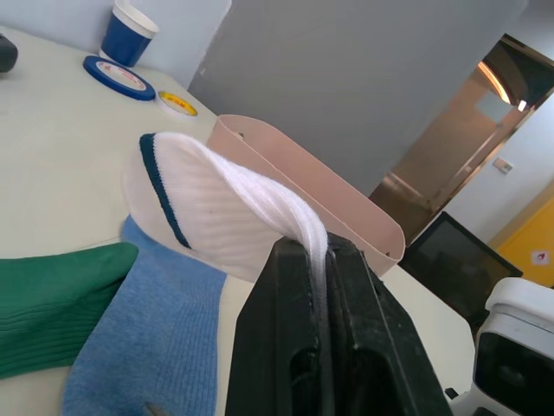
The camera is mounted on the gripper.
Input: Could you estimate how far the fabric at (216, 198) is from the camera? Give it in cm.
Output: Close to 10.1 centimetres.
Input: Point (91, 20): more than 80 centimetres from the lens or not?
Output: No.
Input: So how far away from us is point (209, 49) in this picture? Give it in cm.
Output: Roughly 84.0 centimetres.
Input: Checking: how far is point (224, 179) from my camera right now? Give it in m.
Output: Roughly 0.096 metres.
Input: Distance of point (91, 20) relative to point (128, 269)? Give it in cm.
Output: It's about 51.6 centimetres.
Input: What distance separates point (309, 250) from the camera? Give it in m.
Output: 0.078 metres, roughly.
